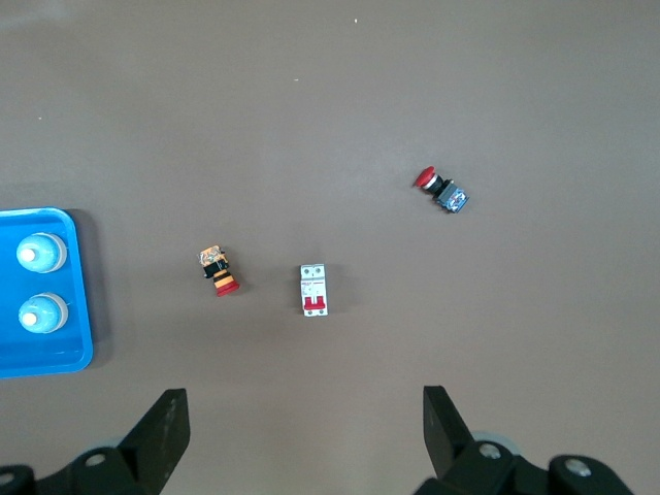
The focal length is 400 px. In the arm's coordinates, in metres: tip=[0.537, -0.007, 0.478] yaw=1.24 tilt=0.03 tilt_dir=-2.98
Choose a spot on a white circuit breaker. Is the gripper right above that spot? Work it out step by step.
White circuit breaker: at (312, 273)
Spot straight below the gripper: (326, 258)
Gap right in the picture ≈ -0.020 m
Gap up in the picture ≈ -0.018 m
Picture right, in the arm's axes = (cos(yaw), sin(yaw)) = (cos(1.24), sin(1.24)) = (0.325, 0.946)
Picture up, in the arm's axes = (-sin(yaw), cos(yaw)) = (-0.946, 0.325)
Move = gap right × picture right + gap up × picture up = -0.020 × (0.325, 0.946) + (-0.018) × (-0.946, 0.325) = (0.011, -0.025) m
New position = tip + move = (0.537, -0.007) + (0.011, -0.025) = (0.548, -0.032) m
Distance to move = √(0.011² + (-0.025)²) = 0.027 m
Lined up (within 0.02 m)? 0.027 ≥ 0.02, so no
